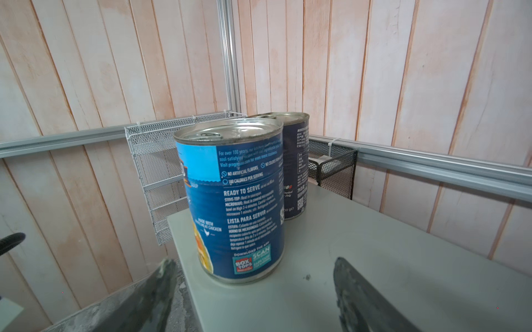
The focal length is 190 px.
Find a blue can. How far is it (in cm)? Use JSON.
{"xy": [230, 151], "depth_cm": 11.9}
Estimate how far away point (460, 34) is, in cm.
24.6
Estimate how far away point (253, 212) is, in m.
0.133
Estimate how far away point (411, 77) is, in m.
0.294
